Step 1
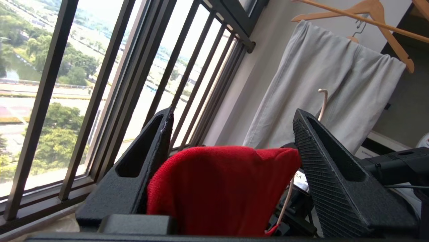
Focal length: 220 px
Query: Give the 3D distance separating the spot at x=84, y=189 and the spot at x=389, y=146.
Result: 64.0 in
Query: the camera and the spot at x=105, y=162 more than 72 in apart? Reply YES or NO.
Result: NO
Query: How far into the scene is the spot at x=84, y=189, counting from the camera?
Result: 28.8 in
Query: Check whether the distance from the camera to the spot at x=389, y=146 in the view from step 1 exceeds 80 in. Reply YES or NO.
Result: NO
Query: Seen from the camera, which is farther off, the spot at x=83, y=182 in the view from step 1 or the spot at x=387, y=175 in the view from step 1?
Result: the spot at x=83, y=182 in the view from step 1
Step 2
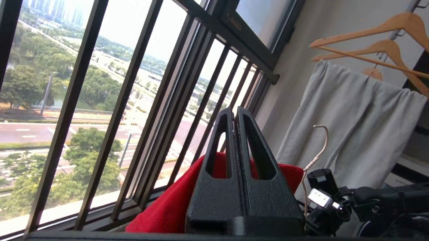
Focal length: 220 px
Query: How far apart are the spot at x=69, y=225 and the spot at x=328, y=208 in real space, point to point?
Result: 29.4 in
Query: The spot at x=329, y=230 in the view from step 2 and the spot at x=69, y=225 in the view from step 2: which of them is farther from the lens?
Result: the spot at x=69, y=225 in the view from step 2
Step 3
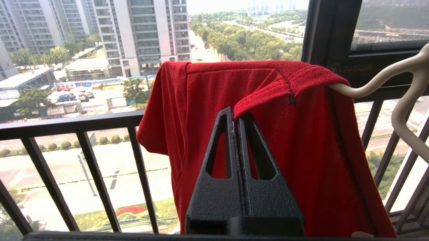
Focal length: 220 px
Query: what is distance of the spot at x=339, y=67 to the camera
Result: 26.6 in
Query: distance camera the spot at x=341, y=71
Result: 26.9 in
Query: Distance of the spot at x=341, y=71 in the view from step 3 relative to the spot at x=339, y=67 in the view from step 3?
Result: 0.7 in
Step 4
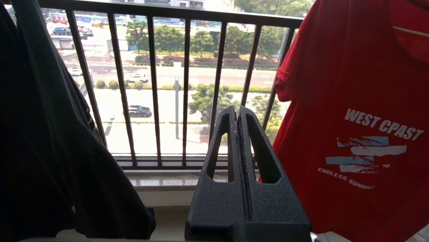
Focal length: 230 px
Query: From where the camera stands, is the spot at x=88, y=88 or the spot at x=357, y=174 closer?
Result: the spot at x=357, y=174
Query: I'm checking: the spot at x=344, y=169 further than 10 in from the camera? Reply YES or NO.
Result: YES
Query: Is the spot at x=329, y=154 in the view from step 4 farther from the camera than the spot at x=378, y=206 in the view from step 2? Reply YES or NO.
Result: YES
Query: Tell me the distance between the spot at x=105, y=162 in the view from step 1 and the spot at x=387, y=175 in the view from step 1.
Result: 30.6 in
